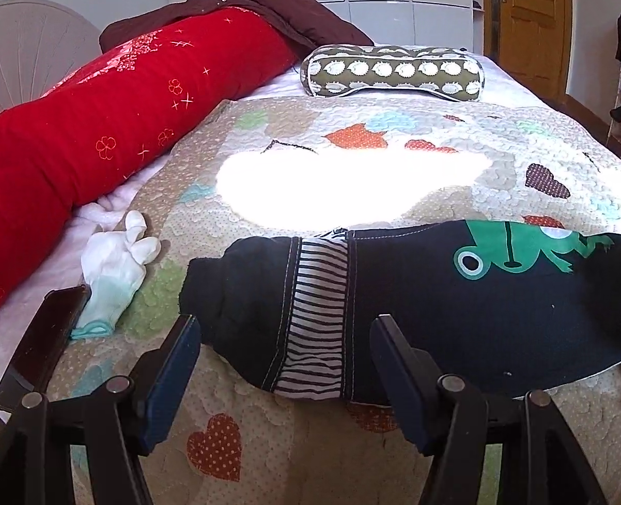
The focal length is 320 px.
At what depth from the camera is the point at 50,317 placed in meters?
0.242

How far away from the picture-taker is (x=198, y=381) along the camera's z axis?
21.1 centimetres

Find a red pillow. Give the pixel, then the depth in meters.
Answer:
(81, 147), 0.337 meters

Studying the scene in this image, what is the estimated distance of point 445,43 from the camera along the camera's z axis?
1674 mm

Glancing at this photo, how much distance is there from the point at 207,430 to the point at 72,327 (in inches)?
6.79

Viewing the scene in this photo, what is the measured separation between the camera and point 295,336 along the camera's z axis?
0.207m

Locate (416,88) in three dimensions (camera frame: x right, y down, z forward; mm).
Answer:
(241, -356, 608)

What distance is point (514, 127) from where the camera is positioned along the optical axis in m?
0.472

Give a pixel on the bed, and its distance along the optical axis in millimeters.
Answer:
(391, 473), 156 millimeters

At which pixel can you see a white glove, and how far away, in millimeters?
(118, 261), 272 millimeters

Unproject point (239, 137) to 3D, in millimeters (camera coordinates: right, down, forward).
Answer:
(-122, -200, 519)

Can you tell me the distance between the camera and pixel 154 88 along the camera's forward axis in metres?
0.426

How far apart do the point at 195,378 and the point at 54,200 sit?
315 mm

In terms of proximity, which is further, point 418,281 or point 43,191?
point 43,191

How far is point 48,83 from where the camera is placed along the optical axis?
0.907 m

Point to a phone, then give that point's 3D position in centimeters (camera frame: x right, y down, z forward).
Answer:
(43, 349), at (-24.8, 9.7, 21.0)

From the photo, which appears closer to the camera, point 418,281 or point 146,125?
point 418,281

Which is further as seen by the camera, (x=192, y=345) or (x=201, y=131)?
(x=201, y=131)

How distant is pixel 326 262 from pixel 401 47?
70.2cm

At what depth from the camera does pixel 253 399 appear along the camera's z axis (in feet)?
0.659

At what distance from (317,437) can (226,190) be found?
30.7 cm
